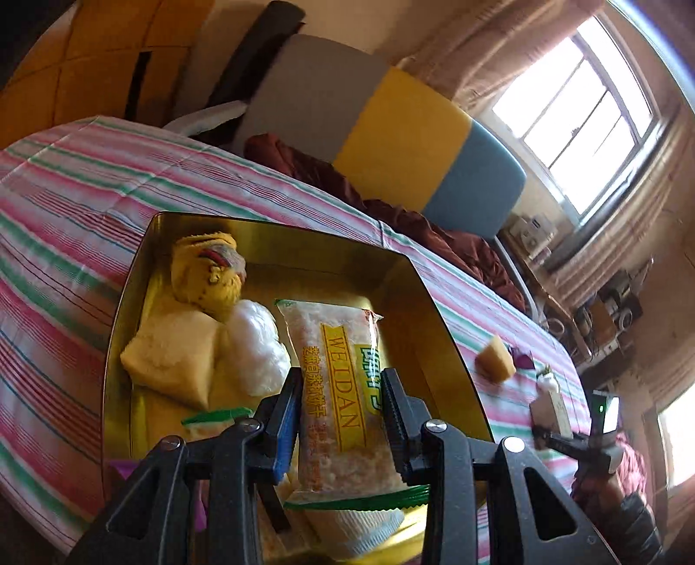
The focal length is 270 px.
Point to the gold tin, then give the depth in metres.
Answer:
(439,317), 0.258 metres

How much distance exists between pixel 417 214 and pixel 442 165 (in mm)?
525

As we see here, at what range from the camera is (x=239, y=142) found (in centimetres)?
78.0

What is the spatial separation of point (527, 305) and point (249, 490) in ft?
3.216

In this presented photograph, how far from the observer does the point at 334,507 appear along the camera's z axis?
7.8cm

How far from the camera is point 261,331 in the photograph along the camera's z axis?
0.176m

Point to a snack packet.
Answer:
(343, 391)

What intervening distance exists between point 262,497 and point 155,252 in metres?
0.208

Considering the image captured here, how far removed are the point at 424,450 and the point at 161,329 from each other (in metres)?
0.161

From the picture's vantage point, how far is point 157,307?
0.589 feet

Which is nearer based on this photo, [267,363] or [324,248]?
[267,363]

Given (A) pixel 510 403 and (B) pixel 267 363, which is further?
(A) pixel 510 403

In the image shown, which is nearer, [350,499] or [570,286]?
[350,499]

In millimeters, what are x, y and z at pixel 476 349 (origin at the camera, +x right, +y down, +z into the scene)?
(207, 72, 368)

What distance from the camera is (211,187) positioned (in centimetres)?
30.5

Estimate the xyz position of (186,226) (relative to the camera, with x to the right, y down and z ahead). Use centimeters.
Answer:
(-13.5, -6.6, 19.7)

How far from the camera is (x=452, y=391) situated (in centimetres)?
23.4

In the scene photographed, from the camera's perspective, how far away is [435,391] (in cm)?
25.2

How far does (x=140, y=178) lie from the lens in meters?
0.253
